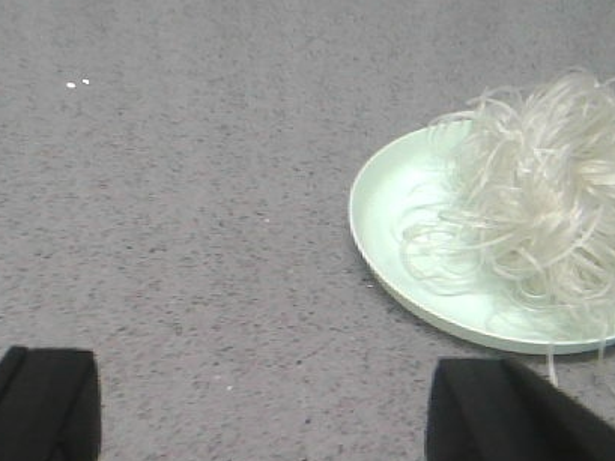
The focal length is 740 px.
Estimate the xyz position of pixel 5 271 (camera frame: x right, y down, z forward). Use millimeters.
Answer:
(-171, 23, 410)

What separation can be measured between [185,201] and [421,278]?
0.509ft

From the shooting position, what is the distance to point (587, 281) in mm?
343

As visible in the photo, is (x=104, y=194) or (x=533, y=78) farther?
(x=533, y=78)

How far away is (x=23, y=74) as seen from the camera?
0.573m

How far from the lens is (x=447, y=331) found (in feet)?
1.185

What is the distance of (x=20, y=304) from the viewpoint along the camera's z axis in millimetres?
392

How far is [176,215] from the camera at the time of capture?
0.446 metres

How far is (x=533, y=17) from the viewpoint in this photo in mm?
636

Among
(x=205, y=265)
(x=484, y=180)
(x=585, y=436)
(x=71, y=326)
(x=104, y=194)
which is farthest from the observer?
(x=104, y=194)

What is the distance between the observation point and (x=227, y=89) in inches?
21.83

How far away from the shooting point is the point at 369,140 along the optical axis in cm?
50.3

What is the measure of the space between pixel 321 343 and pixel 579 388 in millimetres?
122

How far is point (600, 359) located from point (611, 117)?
0.389ft

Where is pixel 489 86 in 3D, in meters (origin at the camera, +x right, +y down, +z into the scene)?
(0.134, -0.106, 0.553)

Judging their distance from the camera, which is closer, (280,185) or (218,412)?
(218,412)

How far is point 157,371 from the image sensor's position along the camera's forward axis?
0.359m

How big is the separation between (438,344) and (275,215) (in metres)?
0.131

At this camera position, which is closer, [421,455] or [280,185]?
[421,455]

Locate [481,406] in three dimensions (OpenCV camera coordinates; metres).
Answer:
(0.023, 0.023, 0.099)

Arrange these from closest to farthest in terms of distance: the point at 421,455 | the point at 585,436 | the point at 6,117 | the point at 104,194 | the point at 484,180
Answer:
1. the point at 585,436
2. the point at 421,455
3. the point at 484,180
4. the point at 104,194
5. the point at 6,117

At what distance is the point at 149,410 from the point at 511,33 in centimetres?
43.9

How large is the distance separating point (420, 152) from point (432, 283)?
4.26 inches
